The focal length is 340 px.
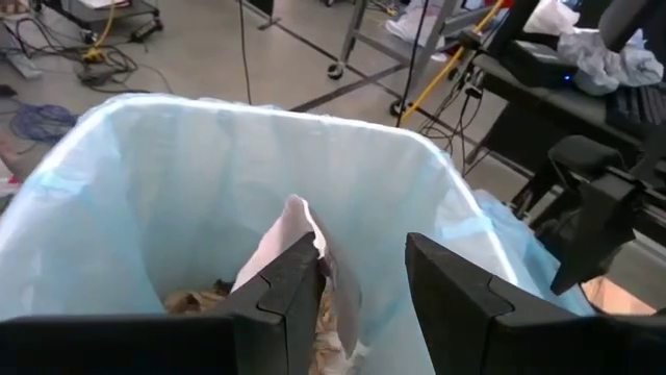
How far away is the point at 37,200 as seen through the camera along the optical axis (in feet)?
0.46

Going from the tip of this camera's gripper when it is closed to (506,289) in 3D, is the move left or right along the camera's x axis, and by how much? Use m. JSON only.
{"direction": "right", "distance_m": 0.024}

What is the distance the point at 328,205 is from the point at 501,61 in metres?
0.68

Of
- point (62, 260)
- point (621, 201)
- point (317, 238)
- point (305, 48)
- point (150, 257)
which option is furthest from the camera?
point (305, 48)

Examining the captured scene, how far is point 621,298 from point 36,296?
2.462 feet

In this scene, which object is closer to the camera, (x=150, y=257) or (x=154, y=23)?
(x=150, y=257)

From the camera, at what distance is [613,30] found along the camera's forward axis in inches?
22.86

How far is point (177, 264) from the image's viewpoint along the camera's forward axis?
274 mm

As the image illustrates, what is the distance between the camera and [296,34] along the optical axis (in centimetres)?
309.1

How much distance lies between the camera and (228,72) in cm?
240.4

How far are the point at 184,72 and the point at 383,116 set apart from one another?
140.7cm

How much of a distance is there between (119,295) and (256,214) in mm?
101

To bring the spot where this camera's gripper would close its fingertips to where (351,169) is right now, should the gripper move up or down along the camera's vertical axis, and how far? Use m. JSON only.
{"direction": "up", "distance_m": 0.035}

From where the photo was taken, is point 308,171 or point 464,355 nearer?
point 464,355

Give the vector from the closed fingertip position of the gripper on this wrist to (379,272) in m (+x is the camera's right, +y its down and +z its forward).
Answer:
(0.026, 0.048, 0.169)

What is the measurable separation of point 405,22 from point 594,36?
1.86 meters

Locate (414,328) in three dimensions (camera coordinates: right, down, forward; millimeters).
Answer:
(55, 95, 233)

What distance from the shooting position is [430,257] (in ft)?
0.28

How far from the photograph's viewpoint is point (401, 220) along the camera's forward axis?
25.2 centimetres

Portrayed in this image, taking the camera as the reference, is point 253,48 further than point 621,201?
Yes

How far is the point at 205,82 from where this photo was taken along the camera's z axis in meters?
2.25

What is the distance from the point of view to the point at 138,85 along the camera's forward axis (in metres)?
2.07

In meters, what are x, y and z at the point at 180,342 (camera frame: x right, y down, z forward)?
(-0.016, 0.016, 0.035)

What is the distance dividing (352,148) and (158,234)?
0.506ft

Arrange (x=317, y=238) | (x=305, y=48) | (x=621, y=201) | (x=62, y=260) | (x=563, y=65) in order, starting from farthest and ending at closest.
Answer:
(x=305, y=48) → (x=563, y=65) → (x=621, y=201) → (x=62, y=260) → (x=317, y=238)

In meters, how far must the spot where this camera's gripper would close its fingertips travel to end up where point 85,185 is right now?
0.14

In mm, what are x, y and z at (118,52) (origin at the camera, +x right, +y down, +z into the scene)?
(-1455, -924, 2232)
